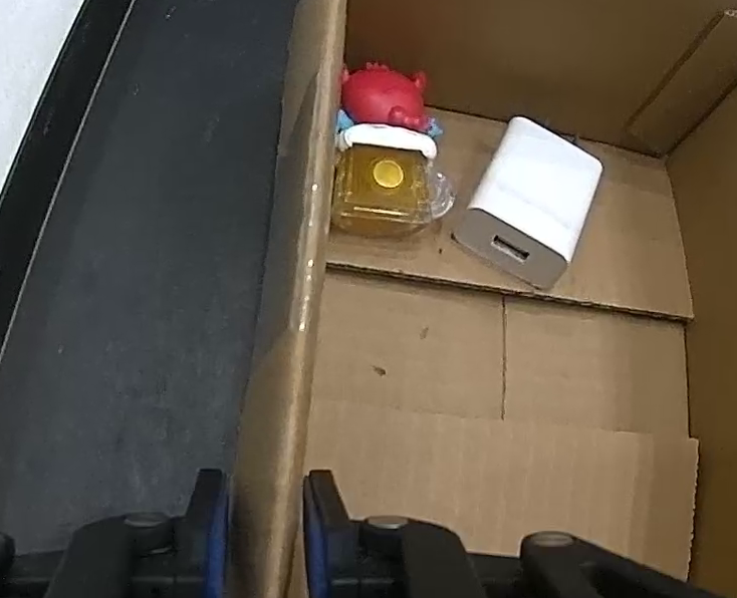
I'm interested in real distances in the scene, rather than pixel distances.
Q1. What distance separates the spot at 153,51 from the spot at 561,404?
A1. About 183 mm, straight-line.

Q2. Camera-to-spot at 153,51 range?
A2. That's 251 mm.

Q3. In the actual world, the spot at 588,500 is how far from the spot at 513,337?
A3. approx 56 mm

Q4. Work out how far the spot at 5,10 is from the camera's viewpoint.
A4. The camera is 253 mm from the spot at 5,10.

